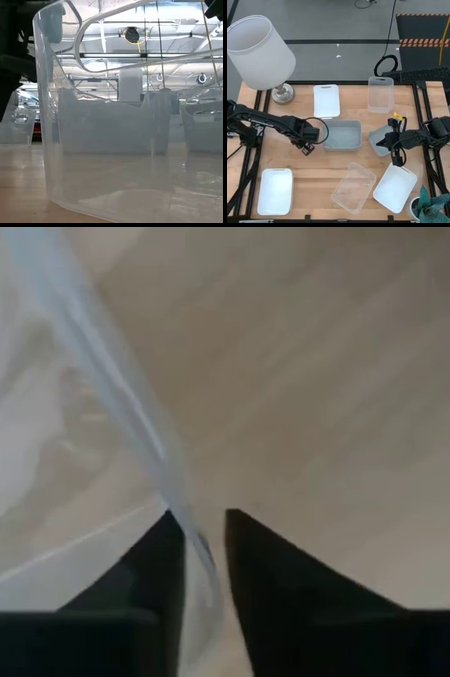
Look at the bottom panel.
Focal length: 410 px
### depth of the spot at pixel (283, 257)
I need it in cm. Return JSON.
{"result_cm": 13.8}

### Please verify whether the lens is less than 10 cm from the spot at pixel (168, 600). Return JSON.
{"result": true}

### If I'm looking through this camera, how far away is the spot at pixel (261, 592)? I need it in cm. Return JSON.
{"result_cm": 7.6}

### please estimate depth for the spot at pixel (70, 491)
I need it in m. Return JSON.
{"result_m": 0.156}

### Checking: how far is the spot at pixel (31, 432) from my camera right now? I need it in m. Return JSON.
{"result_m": 0.147}

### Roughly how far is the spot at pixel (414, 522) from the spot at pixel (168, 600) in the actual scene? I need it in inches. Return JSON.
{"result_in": 5.7}

